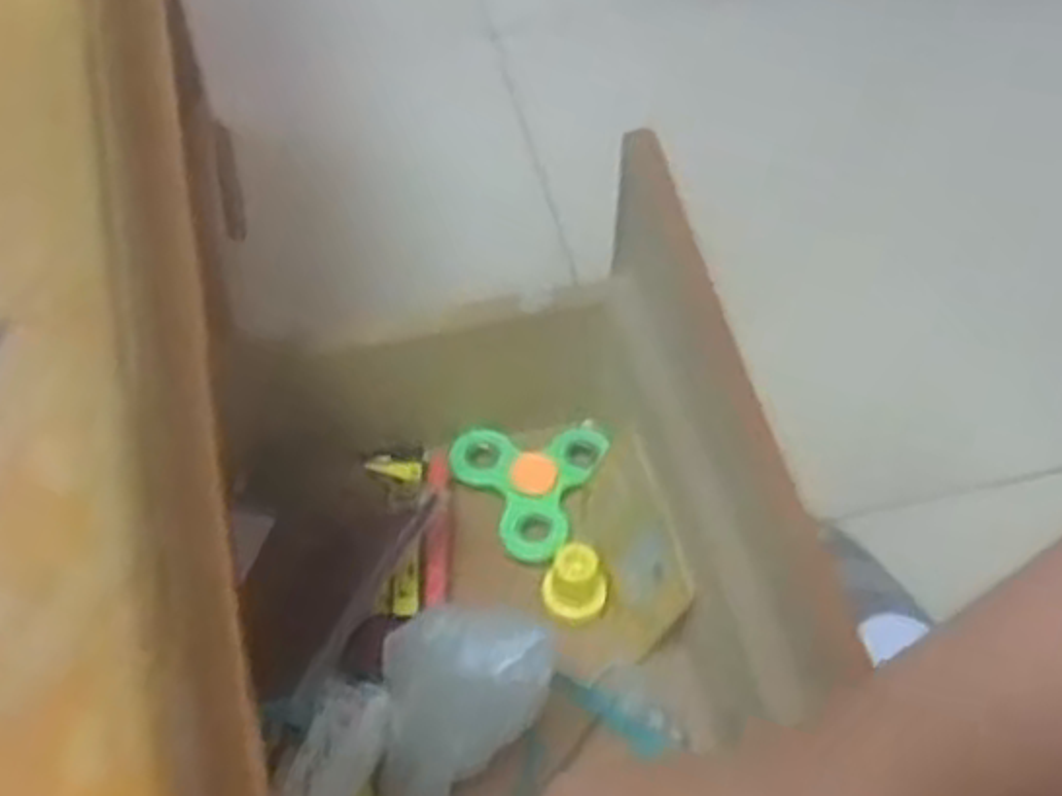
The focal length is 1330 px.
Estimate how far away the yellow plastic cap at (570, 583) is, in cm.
53.6
